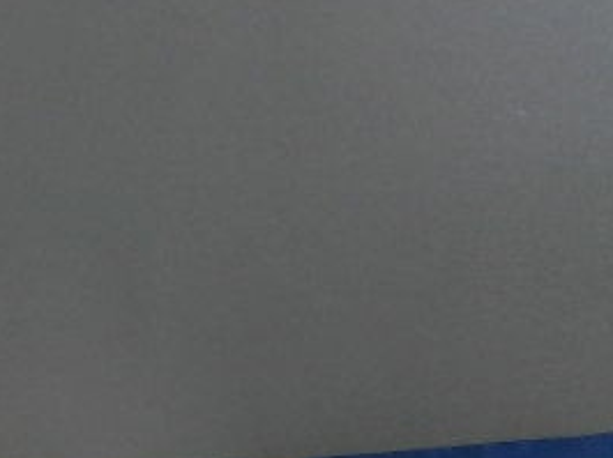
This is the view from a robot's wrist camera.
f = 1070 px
(1) Please report the distance between the lens and the spot at pixel (x=402, y=362). Report lengths in cm. Leave out the unit.
Solution: 28.0
(2) What's the camera depth reading for the spot at pixel (x=540, y=139)? Report lengths in cm. Leave out the unit.
Solution: 28.1
(3) Checking: how far is the spot at pixel (x=104, y=295) from my camera right now? Report lengths in cm. Leave out the unit.
Solution: 30.1
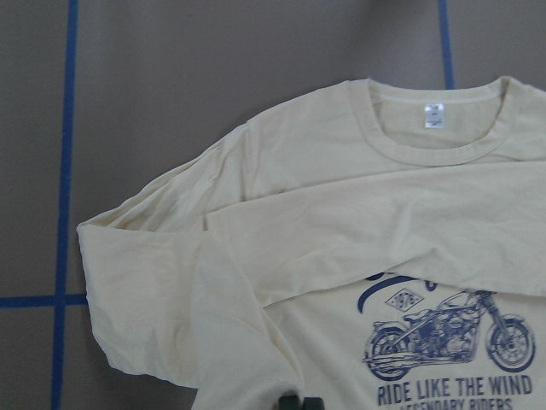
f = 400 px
(4) Please report the distance between the lens and the spot at pixel (x=351, y=377). Report lengths in cm. Leave out the unit.
Solution: 37.1
(5) What's the camera depth reading for the spot at pixel (x=302, y=269)? Report lengths in cm. Leave out the unit.
Solution: 38.3
(6) Checking: how far is the spot at pixel (x=71, y=210) from my camera right now? Report lengths in cm. Leave out the unit.
Solution: 42.1
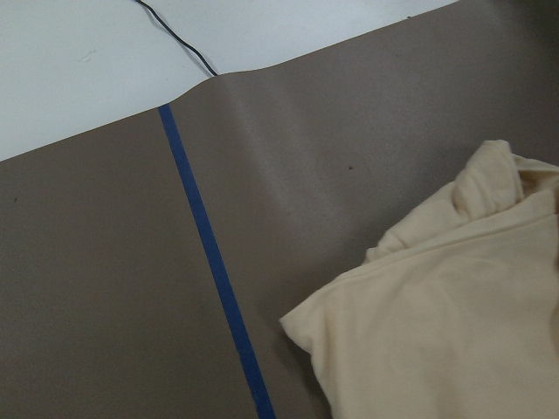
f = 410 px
(7) Please report the distance between the lens and the spot at pixel (x=27, y=374). Report lengths in cm. Leave out the unit.
Solution: 27.2
(8) What's the camera depth reading for the spot at pixel (x=108, y=273)? Report lengths in cm. Leave out the unit.
Solution: 29.4
(9) Checking: how far is the spot at pixel (x=245, y=57) from my camera right now? Report lengths in cm. Leave out the unit.
Solution: 49.1
